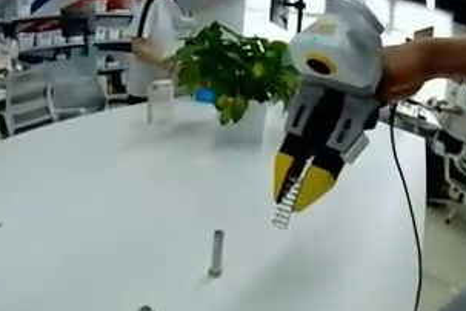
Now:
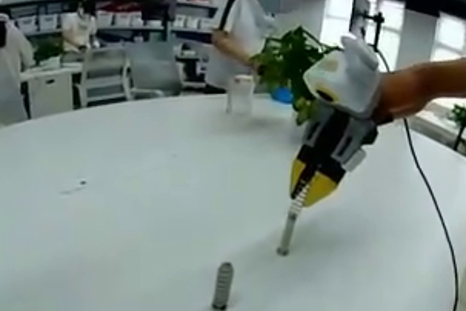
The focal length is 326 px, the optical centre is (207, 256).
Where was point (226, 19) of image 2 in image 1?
[144, 25]
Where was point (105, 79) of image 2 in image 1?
[29, 103]
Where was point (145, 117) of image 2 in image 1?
[64, 140]
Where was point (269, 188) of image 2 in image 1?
[196, 199]
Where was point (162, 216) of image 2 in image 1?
[80, 252]
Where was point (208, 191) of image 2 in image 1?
[129, 214]
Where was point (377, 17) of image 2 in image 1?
[298, 4]
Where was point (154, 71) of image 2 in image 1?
[77, 88]
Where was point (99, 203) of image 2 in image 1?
[15, 247]
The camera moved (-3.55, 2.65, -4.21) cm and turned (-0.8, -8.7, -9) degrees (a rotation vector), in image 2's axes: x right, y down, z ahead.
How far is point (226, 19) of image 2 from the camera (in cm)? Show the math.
In image 1: (144, 25)
Lens distortion: too large to triangulate
Depth by eye: about 131.5 cm
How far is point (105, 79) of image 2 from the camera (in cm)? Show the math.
In image 1: (29, 103)
Lens distortion: too large to triangulate
Depth by eye: about 265.5 cm
